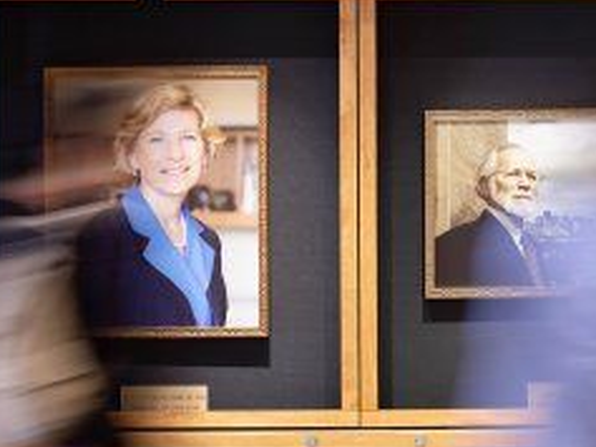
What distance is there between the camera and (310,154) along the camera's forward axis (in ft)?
15.0

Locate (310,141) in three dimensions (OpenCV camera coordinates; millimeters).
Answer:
(43, -279, 4564)

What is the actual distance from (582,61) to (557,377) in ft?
6.20

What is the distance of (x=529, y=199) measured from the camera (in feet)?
14.8

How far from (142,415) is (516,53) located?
177 centimetres

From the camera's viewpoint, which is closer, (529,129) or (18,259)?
(18,259)

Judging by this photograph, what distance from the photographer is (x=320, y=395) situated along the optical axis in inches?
178

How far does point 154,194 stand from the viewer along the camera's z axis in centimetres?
449

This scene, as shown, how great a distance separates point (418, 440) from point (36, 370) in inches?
61.9

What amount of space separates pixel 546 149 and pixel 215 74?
115cm

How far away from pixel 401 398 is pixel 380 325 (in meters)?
0.26

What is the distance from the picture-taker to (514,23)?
4577 millimetres

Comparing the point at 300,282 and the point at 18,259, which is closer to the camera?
the point at 18,259

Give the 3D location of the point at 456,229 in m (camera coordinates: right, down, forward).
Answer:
(0.54, 0.02, 4.56)

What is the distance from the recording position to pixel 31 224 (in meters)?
3.51

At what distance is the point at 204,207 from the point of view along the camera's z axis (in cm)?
451

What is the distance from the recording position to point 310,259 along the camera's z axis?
455cm

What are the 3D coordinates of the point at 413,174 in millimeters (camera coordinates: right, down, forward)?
(397, -167, 4579)

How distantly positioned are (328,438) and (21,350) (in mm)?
1460

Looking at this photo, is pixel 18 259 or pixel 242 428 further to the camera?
pixel 242 428

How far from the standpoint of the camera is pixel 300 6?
4.56 m
